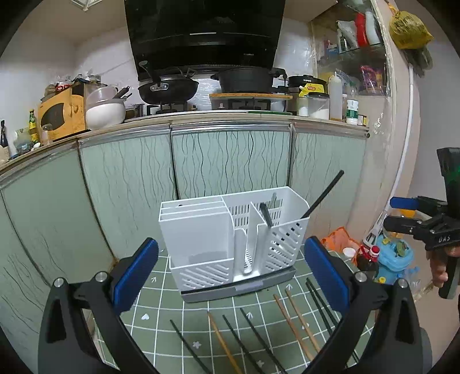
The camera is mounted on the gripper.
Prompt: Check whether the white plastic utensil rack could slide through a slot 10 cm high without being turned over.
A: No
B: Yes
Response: A

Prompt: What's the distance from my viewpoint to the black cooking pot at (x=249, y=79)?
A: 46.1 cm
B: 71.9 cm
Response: B

